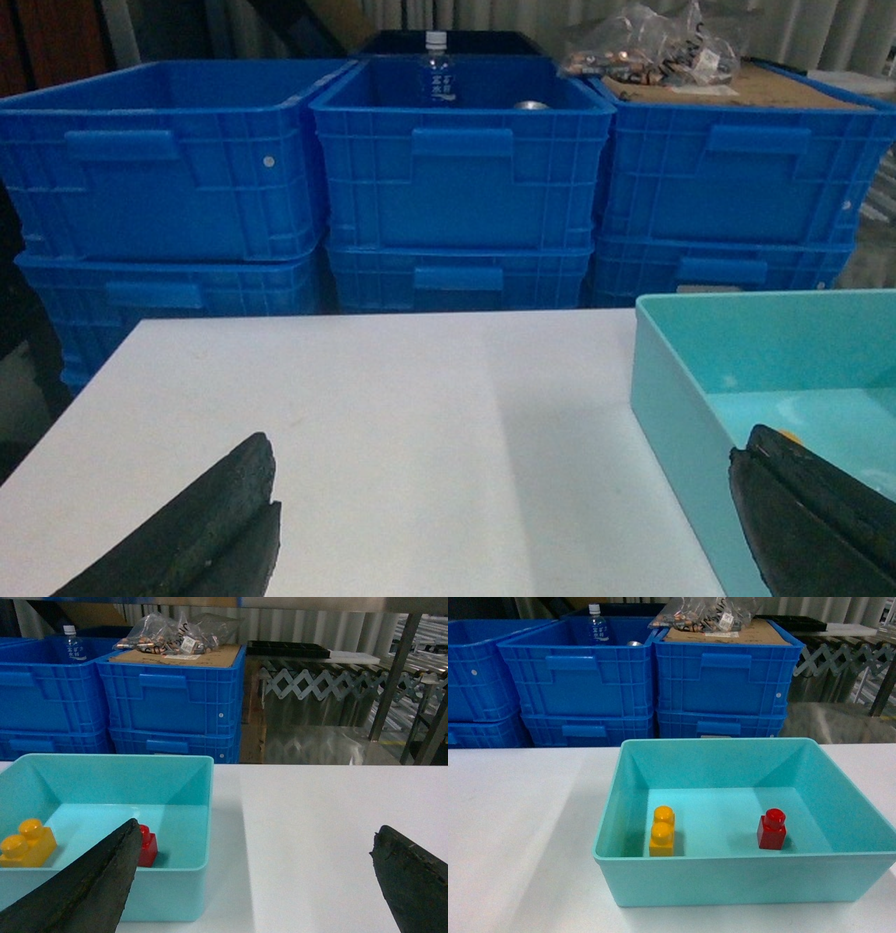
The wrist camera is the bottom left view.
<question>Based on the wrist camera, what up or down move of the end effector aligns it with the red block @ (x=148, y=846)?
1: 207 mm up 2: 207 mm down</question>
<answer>2: 207 mm down</answer>
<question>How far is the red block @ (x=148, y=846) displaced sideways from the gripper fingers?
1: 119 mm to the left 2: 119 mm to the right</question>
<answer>1: 119 mm to the left</answer>
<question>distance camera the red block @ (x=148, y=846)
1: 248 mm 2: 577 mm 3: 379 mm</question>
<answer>3: 379 mm</answer>
